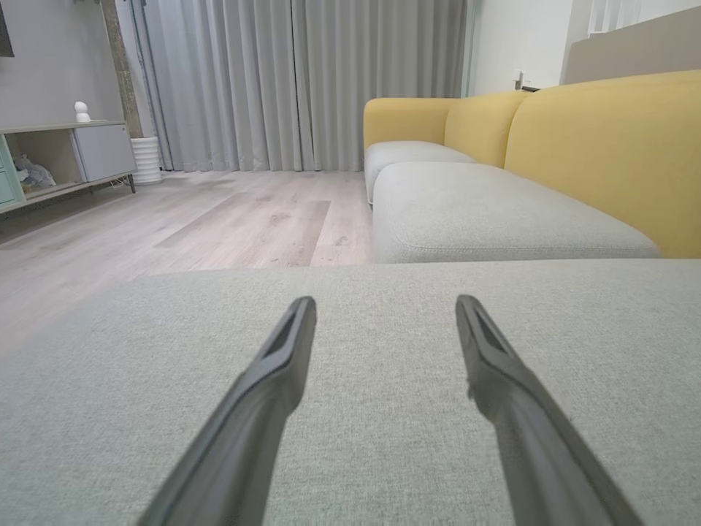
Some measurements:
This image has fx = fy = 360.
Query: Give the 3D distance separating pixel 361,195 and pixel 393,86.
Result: 4.8 feet
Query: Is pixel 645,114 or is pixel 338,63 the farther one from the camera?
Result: pixel 338,63
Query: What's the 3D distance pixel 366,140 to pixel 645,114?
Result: 7.5 feet
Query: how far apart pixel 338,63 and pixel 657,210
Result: 10.6 feet
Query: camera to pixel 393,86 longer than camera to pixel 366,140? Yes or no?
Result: yes
